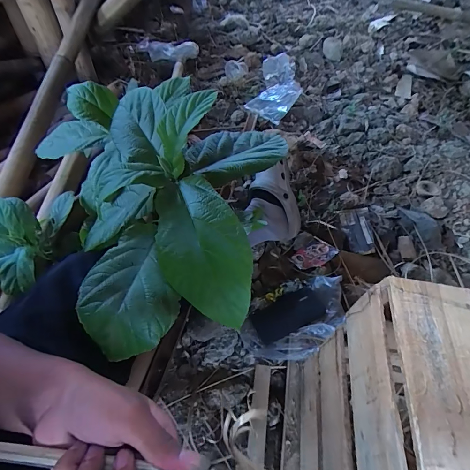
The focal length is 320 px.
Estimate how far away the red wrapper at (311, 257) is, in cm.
81.8
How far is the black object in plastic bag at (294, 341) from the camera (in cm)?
69.4
